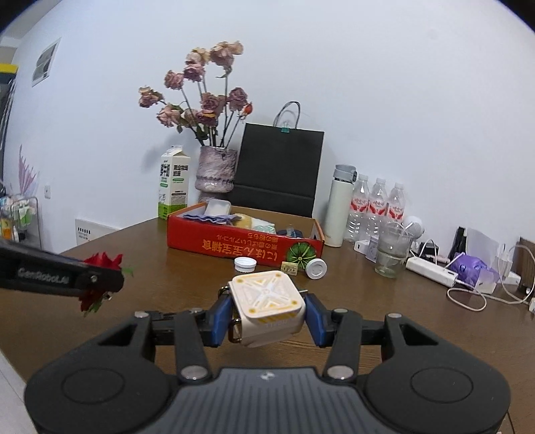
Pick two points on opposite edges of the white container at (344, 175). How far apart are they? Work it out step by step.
Physical size ≈ 6.0 cm
Edge pixels: (328, 203), (349, 207)
Apparent size = √((349 − 328)² + (207 − 203)²) = 21 px
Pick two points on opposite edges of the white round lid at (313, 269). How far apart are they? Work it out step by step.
Physical size ≈ 4.1 cm
Edge pixels: (306, 273), (326, 263)
Apparent size = √((326 − 306)² + (273 − 263)²) = 22 px
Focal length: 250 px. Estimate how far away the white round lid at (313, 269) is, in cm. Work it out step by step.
Depth = focal length × physical size / apparent size = 250 × 4.1 / 22 = 46.6 cm
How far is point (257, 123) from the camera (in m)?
0.782
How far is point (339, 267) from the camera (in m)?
0.540
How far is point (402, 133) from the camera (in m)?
0.690
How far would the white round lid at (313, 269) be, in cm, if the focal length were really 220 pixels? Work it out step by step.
Depth = focal length × physical size / apparent size = 220 × 4.1 / 22 = 41.0 cm
